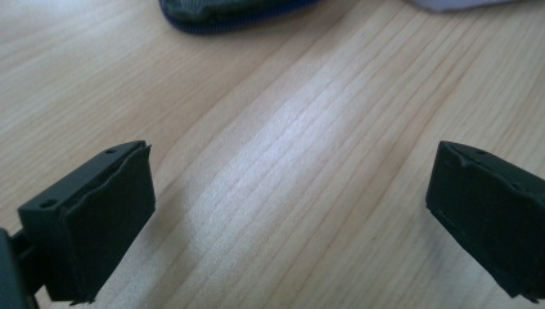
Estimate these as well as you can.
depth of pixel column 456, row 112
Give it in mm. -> 120 mm
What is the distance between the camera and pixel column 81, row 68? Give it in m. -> 0.128 m
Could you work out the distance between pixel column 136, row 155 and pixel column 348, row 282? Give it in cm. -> 7.8 cm
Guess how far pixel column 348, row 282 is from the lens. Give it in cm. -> 9.3 cm
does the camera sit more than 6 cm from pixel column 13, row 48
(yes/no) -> yes
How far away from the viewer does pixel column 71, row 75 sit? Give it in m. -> 0.127 m
